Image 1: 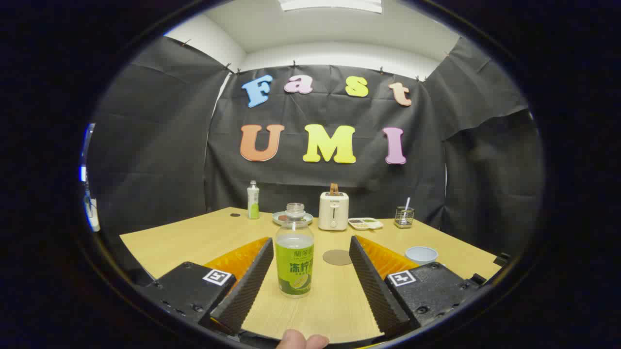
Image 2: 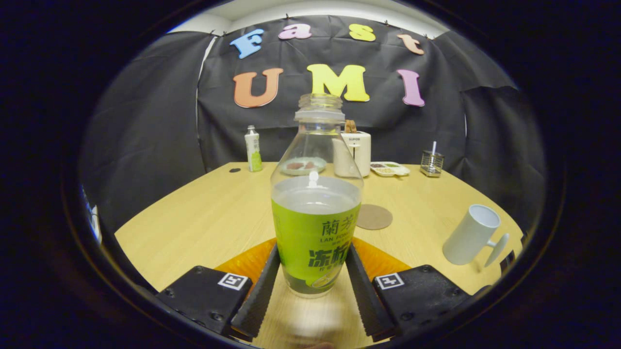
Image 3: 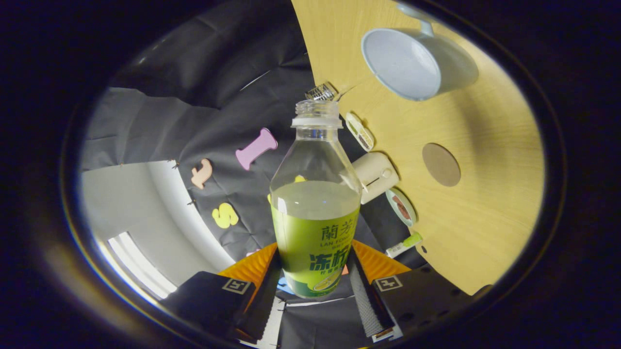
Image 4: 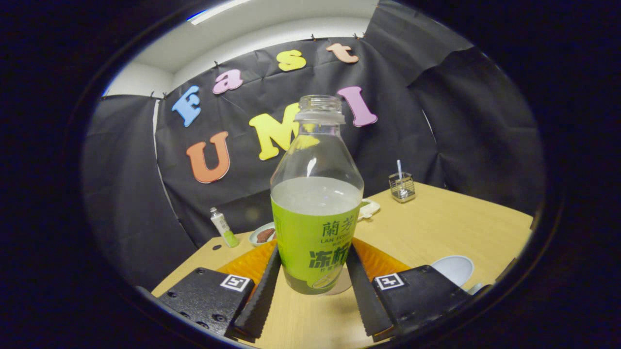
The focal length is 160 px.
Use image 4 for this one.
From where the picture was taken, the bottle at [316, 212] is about 3.2 inches away.
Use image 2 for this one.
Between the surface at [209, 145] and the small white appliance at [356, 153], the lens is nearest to the small white appliance at [356, 153].
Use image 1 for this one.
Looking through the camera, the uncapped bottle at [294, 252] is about 7.3 inches away.
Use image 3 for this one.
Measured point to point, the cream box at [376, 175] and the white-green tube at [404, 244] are 14.9 inches apart.
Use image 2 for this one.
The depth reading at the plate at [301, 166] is 3.4 inches.
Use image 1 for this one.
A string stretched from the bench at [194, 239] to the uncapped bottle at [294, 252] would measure 15.7 inches.
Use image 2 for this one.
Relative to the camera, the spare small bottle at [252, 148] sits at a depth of 22.2 inches.
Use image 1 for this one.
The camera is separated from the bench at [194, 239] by 13.2 inches.
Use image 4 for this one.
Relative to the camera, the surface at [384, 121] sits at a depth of 31.4 inches.
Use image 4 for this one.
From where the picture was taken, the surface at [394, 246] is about 11.8 inches away.
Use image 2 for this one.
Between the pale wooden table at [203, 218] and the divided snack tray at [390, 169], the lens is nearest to the pale wooden table.
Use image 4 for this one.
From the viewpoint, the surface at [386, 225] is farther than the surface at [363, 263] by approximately 12.5 inches.
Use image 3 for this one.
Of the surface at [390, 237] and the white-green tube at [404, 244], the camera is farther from the surface at [390, 237].
